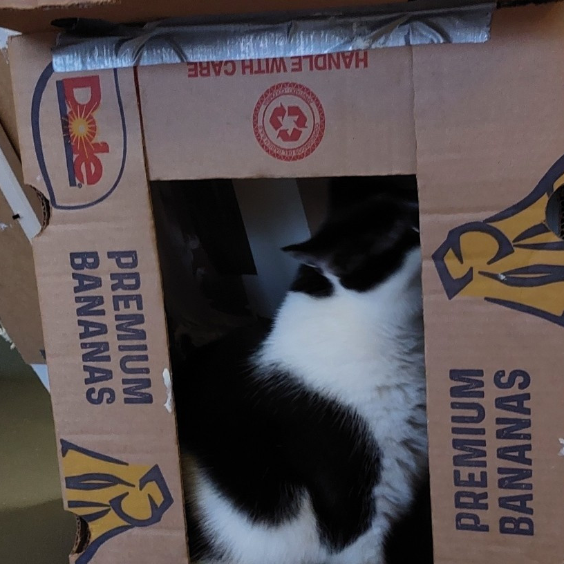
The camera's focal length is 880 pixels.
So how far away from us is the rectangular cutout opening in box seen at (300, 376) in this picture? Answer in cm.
70.0 cm.

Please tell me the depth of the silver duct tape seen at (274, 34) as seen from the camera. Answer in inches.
21.6 in.

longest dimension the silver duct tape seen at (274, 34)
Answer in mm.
275 mm.

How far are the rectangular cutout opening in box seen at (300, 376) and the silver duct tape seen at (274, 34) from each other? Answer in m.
0.266 m.

